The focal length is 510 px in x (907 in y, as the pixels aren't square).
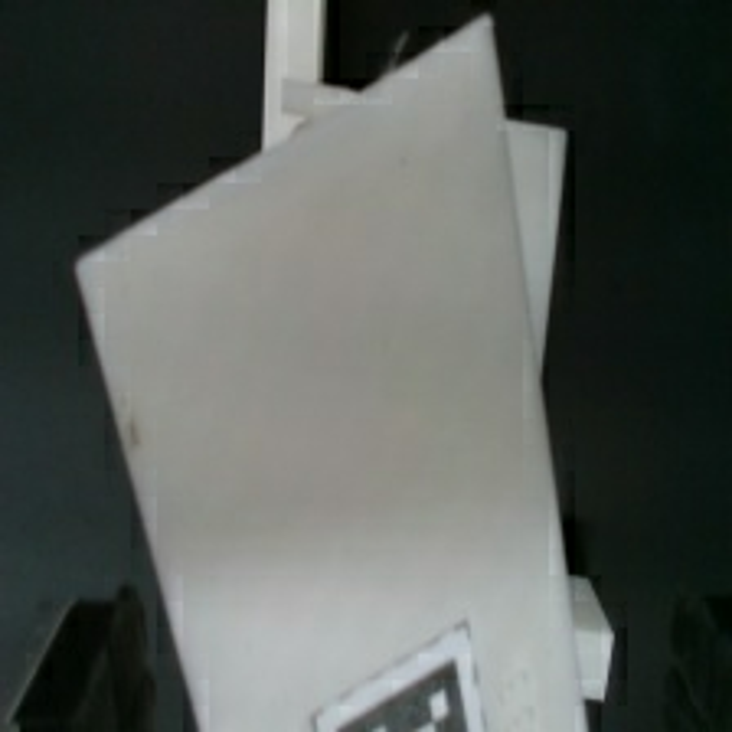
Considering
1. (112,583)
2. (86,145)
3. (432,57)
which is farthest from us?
(112,583)

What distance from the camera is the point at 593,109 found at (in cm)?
23.5

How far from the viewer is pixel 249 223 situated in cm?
7.1

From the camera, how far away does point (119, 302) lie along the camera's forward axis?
0.070 m

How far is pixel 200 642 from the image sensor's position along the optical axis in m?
0.079

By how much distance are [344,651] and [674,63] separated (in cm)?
22.9

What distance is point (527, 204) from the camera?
0.104m

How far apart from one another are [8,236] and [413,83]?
0.243 metres

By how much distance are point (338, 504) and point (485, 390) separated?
24mm

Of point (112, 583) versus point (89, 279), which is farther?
point (112, 583)

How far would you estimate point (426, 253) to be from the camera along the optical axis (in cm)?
7.3

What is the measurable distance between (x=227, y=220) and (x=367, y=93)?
2.1cm

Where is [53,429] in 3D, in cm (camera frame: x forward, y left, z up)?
(25.3, 15.5, -1.9)

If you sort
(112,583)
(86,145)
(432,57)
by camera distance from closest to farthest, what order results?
1. (432,57)
2. (86,145)
3. (112,583)

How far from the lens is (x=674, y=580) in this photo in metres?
0.273

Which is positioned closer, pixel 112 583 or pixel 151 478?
pixel 151 478

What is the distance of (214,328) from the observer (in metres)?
0.072

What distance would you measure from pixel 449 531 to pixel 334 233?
31 millimetres

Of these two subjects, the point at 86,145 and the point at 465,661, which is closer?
the point at 465,661

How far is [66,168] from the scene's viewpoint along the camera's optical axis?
0.770ft

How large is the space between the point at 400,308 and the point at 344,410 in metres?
0.012

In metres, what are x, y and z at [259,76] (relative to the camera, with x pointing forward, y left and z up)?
(0.230, 0.050, 0.071)

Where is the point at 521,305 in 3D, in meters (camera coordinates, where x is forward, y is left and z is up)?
(0.075, -0.022, 0.004)
